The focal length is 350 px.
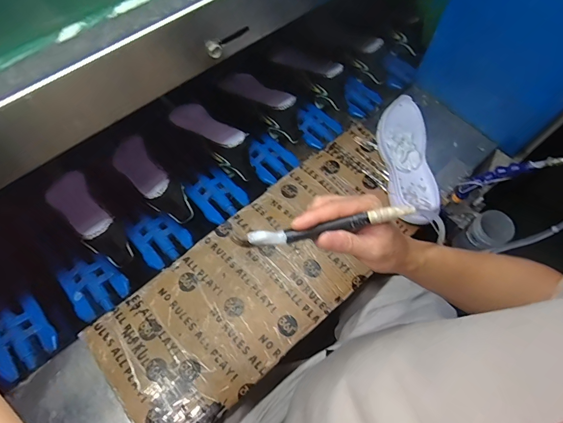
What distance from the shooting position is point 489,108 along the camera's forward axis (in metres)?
1.075

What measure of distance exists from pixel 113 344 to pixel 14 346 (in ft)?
0.597

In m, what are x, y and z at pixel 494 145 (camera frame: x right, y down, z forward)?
(0.485, -0.150, 0.802)

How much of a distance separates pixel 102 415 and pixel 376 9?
102.4 centimetres

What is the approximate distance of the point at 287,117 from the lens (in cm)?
73.9

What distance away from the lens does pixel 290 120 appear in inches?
29.21

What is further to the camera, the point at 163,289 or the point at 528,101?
the point at 528,101

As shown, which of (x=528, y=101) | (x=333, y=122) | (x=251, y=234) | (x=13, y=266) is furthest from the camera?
(x=528, y=101)

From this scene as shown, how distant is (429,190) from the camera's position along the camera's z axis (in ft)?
2.252

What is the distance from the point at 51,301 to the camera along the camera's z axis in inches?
24.66

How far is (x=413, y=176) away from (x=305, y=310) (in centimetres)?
34.0

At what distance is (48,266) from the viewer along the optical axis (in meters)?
0.650

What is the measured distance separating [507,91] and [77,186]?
111.6cm

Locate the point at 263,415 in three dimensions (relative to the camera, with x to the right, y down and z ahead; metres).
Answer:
(-0.029, 0.339, 0.586)

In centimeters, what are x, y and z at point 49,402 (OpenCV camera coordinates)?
(-34.5, 28.4, 52.3)

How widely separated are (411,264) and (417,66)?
0.818 meters

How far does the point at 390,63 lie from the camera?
36.41 inches

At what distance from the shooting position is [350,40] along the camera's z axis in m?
0.849

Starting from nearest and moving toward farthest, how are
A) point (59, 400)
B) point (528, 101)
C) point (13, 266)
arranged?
1. point (59, 400)
2. point (13, 266)
3. point (528, 101)

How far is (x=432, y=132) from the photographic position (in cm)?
78.3

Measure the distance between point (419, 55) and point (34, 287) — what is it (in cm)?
106.1

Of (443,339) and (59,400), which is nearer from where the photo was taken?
(443,339)

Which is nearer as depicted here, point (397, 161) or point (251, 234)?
point (251, 234)
